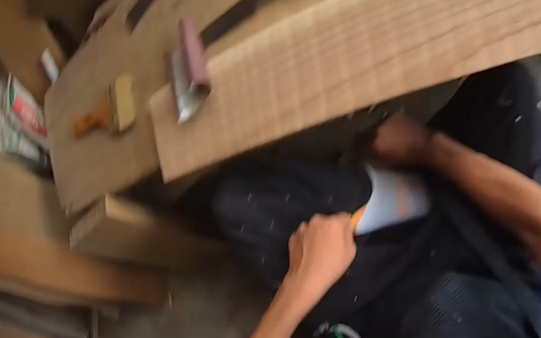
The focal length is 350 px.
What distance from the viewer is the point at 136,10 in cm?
46.4

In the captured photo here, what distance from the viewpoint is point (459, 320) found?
0.252 m

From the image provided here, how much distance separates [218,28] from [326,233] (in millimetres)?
271

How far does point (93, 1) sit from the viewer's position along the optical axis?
2.101 ft

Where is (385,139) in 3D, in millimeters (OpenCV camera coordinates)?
(152, -38, 438)

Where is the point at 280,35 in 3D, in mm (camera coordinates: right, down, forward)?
(6, -142, 353)

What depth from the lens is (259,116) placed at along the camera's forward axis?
373 millimetres

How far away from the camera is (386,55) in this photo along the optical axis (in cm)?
30.8

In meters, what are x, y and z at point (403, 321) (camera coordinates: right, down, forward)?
(0.118, 0.151, 0.294)

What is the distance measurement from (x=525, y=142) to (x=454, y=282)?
7.78 inches

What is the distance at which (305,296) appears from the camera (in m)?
0.347

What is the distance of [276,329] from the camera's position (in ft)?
1.098

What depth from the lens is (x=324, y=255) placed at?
365mm

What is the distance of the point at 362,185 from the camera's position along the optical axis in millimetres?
449
